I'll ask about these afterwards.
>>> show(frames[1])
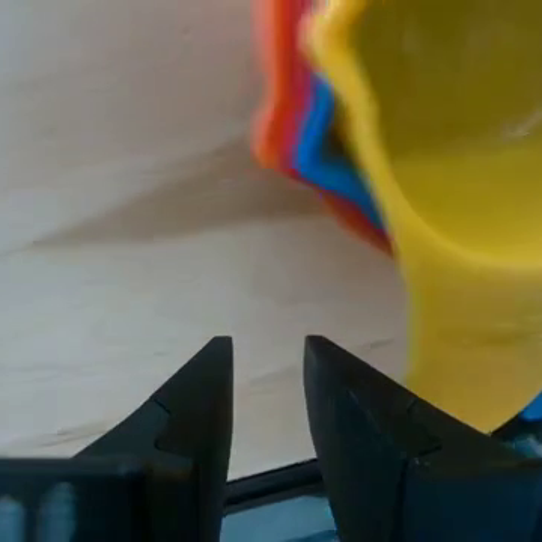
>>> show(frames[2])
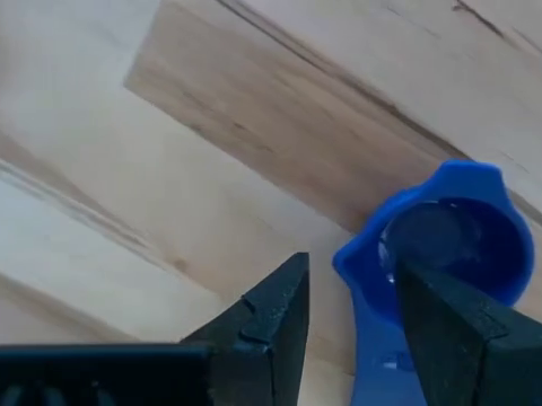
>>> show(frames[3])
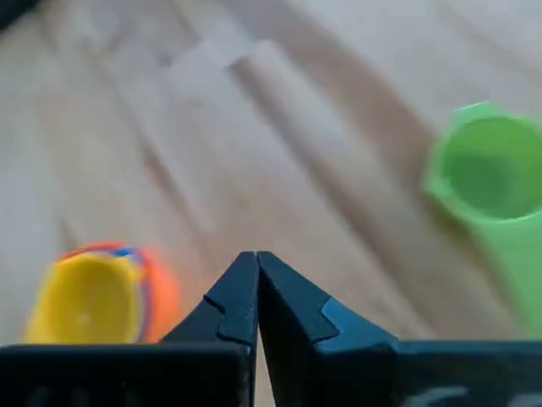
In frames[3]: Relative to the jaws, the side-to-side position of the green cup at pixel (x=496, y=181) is 163mm right.
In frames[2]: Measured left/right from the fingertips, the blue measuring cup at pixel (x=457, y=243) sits 36mm right.
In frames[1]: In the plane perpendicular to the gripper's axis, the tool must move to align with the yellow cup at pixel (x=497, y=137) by 57mm right and 46mm up.
